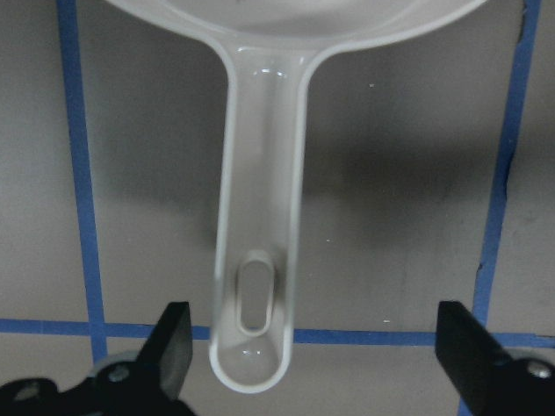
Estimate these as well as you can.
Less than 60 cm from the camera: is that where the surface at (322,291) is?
Yep.
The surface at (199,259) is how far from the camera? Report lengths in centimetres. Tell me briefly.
Approximately 24.3 cm.
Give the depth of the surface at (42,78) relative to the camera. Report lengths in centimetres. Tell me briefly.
21.9 cm or so.
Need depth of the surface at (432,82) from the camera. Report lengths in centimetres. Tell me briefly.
Somewhere near 21.6 cm.
